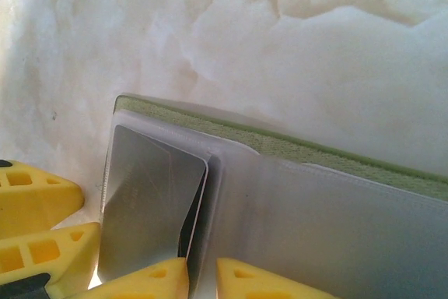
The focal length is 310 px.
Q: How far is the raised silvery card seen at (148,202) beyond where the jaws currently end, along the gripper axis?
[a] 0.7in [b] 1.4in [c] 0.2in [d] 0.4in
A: [b]
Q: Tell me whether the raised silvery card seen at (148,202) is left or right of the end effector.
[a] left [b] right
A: [a]
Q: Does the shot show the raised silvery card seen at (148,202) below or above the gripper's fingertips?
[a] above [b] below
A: [a]
